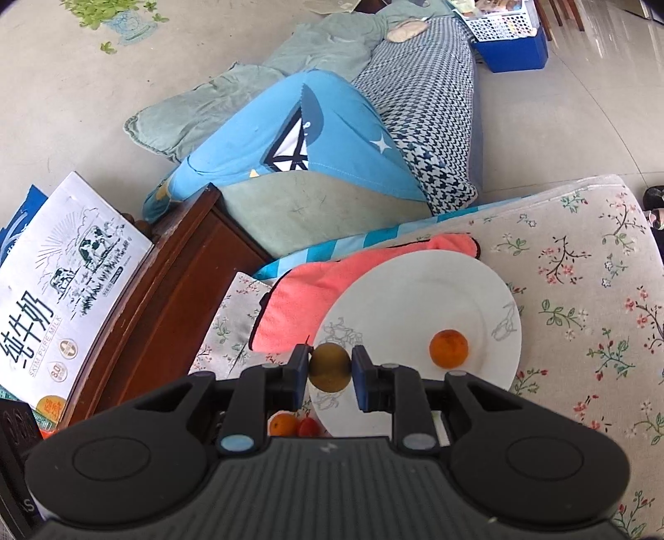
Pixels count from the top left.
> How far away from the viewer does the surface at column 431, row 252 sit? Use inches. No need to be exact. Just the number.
12
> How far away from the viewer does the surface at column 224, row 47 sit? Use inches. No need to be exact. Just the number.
36
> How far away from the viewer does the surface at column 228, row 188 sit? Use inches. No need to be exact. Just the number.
19
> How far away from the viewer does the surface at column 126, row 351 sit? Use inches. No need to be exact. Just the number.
14
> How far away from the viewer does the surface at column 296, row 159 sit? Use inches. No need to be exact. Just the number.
15
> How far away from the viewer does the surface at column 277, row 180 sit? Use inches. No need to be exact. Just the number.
17
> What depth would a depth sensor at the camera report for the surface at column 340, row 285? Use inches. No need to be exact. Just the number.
14
